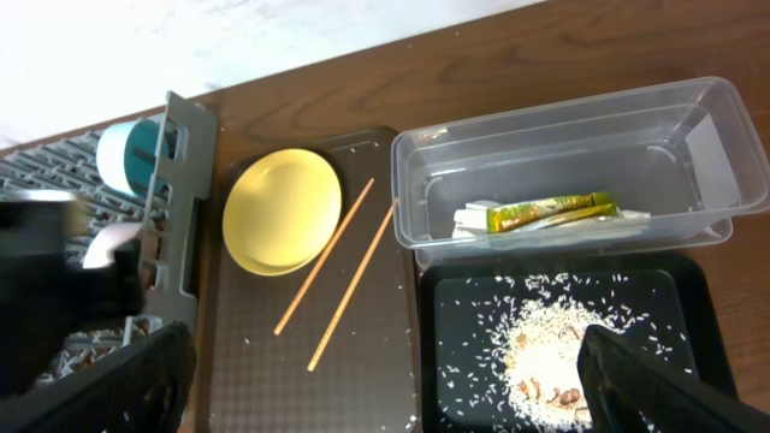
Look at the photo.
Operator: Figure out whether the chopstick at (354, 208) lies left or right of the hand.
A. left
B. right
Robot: A. left
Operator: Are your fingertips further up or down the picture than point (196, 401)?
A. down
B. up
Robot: B. up
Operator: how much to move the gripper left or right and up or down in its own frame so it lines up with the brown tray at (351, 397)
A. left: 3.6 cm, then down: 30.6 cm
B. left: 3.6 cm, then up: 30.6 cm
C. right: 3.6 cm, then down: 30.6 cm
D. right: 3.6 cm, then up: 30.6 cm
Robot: A. left: 3.6 cm, then down: 30.6 cm
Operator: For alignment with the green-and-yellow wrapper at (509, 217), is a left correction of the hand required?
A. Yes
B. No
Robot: B. No
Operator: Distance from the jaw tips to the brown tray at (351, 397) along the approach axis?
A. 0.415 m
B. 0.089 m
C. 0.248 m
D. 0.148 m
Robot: C. 0.248 m
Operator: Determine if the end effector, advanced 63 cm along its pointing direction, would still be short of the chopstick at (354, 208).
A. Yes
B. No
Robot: B. No
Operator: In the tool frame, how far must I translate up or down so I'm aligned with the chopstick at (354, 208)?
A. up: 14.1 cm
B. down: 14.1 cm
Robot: B. down: 14.1 cm
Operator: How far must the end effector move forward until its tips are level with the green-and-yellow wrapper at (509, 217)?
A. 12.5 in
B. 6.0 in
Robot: A. 12.5 in
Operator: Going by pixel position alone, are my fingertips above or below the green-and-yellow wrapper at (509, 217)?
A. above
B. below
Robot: B. below
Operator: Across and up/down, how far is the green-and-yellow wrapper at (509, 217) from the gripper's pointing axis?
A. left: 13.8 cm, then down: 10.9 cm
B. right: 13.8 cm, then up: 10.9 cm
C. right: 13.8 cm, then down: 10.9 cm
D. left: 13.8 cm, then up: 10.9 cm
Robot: C. right: 13.8 cm, then down: 10.9 cm
